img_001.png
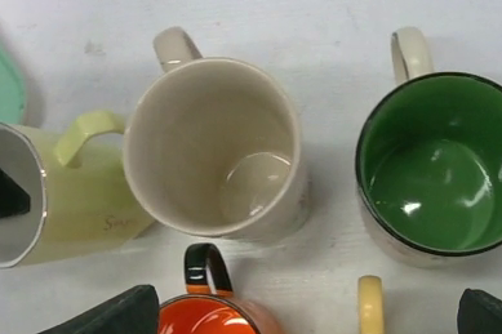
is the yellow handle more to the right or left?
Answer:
Left
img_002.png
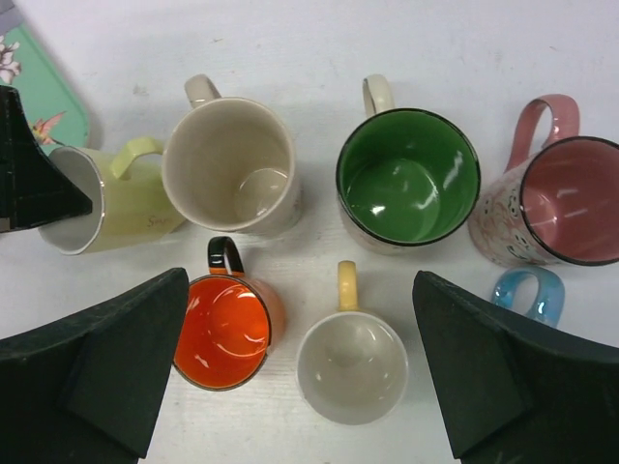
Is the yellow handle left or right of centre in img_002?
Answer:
Left
